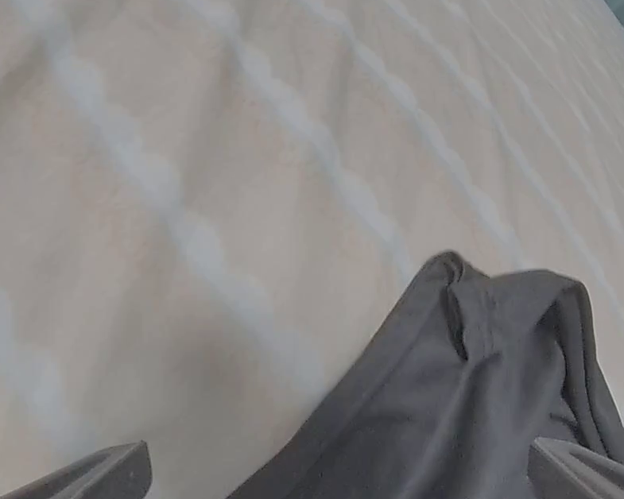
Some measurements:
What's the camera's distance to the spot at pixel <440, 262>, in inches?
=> 7.8
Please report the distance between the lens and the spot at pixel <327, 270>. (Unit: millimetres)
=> 169
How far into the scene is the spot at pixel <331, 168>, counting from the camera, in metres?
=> 0.187
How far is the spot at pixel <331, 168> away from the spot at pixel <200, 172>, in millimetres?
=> 61
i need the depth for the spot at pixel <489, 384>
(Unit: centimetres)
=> 18.5
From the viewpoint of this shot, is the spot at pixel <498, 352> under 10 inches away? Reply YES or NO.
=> YES
